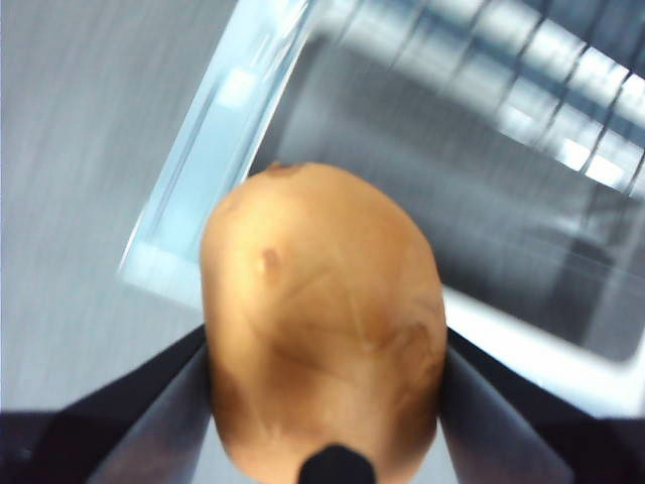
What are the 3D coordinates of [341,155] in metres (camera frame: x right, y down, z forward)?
(0.006, -0.048, 0.254)

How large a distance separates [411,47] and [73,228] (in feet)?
0.674

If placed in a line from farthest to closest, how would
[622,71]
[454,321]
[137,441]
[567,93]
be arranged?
1. [454,321]
2. [567,93]
3. [622,71]
4. [137,441]

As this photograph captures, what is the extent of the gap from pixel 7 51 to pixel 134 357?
164 mm

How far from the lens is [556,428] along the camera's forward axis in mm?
76

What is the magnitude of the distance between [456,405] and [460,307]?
0.171m

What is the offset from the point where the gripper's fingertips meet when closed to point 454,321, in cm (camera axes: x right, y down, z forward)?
(7.4, 2.2, 13.9)

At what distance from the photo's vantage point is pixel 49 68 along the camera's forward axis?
8.85 inches

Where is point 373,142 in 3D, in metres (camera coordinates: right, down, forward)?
(0.024, -0.056, 0.257)

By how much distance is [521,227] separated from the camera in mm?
277

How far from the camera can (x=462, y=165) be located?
0.268m

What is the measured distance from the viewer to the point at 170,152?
0.779ft

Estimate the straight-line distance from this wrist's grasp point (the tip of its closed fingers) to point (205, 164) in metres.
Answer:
0.142

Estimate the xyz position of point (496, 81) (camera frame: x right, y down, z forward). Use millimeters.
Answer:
(97, -94, 268)

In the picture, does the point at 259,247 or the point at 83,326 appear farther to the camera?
the point at 83,326

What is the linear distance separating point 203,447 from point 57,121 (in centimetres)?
18.6

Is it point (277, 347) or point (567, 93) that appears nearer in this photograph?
point (277, 347)

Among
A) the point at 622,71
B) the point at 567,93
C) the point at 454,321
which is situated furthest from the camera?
the point at 454,321

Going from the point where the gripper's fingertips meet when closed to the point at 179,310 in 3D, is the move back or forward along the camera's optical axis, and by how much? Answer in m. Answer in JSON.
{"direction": "forward", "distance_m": 0.110}

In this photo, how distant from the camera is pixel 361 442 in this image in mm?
88

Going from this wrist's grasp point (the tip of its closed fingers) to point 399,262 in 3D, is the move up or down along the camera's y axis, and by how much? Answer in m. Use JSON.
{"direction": "up", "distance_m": 0.021}

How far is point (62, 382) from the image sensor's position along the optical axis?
23.5 centimetres

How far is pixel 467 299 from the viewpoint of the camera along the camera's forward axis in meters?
0.274

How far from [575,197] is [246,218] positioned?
25.5 cm

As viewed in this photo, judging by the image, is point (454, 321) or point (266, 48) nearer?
point (266, 48)

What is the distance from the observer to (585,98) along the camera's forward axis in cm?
23.8

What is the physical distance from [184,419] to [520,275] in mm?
234
